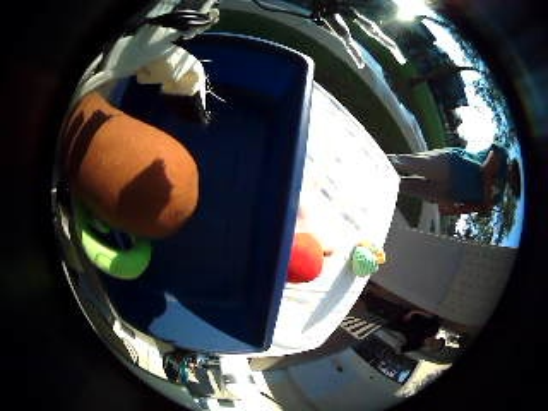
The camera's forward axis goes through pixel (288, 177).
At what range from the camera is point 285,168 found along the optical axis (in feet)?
0.398

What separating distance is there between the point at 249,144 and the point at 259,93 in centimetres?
8.2

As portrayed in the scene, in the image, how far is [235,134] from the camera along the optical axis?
17.3cm

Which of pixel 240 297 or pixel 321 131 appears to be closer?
pixel 240 297

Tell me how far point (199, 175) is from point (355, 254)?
1.155ft

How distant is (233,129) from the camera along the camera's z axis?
0.171m

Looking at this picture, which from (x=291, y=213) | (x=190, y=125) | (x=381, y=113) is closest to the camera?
(x=291, y=213)

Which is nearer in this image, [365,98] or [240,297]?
[240,297]

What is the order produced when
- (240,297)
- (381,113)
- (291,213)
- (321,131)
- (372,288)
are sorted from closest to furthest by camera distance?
(291,213) < (240,297) < (321,131) < (372,288) < (381,113)

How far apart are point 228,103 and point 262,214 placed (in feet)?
0.576

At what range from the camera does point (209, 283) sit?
6.25 inches

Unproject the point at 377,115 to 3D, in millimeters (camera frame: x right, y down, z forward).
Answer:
(1439, -1175, 1575)

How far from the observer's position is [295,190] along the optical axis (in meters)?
0.108

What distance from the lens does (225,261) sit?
6.70 inches

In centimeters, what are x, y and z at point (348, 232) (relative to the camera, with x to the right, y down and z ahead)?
(14.2, 9.6, 27.1)

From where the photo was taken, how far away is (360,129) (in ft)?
0.934

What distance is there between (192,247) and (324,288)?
0.949 ft

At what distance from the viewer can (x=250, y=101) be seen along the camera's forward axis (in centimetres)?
17.4

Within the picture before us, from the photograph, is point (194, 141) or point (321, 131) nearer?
point (194, 141)

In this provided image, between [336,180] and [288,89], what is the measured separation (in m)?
0.187

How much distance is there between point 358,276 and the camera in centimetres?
25.7

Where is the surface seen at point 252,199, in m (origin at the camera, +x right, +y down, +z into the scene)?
(-0.049, 0.014, 0.185)

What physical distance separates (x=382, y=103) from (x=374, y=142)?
2312 millimetres
